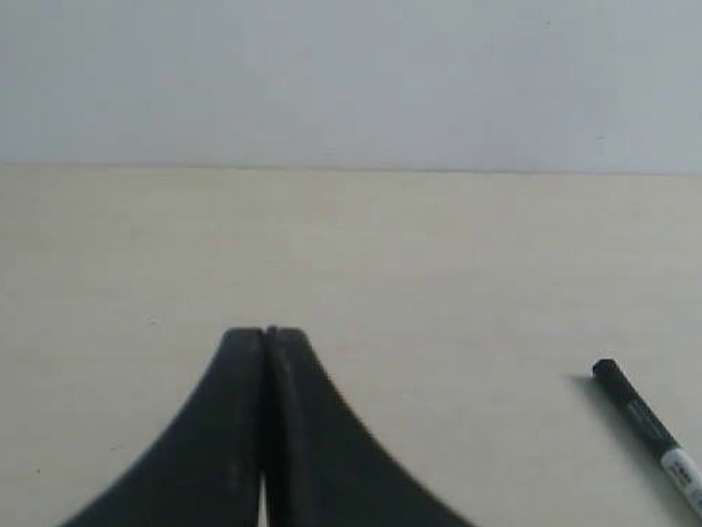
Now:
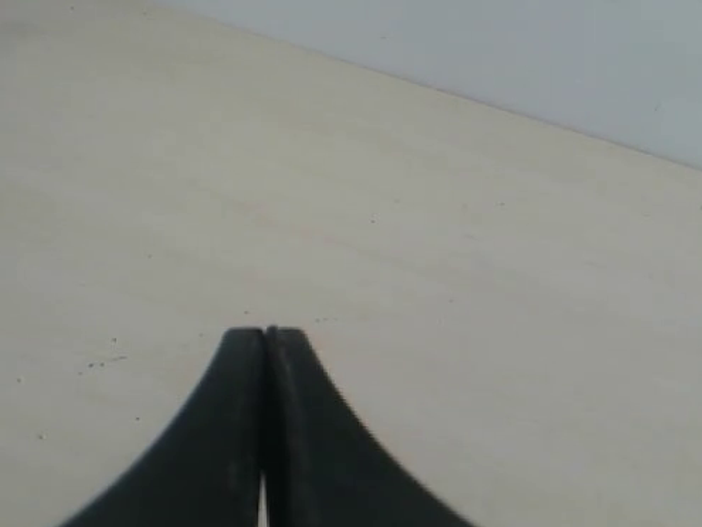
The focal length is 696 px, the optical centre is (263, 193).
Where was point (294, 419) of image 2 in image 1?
on the gripper
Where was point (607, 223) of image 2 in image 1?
[361, 247]
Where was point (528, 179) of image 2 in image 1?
[287, 228]
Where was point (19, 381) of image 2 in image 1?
out of view
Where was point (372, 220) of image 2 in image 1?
[150, 322]
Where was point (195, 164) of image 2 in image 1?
out of view
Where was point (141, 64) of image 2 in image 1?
out of view
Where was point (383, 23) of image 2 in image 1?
[122, 121]
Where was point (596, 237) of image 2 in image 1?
[353, 264]
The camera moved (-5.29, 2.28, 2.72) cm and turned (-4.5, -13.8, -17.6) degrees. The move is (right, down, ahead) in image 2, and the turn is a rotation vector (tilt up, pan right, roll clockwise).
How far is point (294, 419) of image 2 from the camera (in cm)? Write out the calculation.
In image 1: it moves with the camera, so can't triangulate
Depth ≈ 8.6 cm
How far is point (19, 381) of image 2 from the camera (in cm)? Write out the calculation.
In image 1: out of view, so can't triangulate
Depth ≈ 31.2 cm
